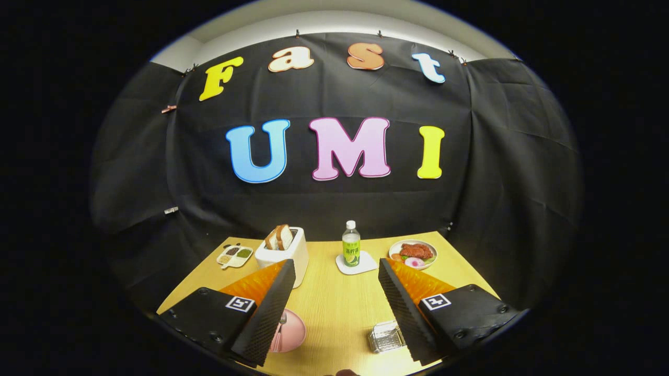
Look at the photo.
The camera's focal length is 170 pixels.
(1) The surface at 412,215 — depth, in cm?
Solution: 83.1
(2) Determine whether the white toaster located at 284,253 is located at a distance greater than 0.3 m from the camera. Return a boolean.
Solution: True
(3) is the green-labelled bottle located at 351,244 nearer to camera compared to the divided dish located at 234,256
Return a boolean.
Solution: True
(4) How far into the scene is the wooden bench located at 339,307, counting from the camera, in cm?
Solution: 39.3
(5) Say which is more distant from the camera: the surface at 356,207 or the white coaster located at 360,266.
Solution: surface at 356,207
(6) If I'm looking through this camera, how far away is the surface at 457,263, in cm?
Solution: 49.9
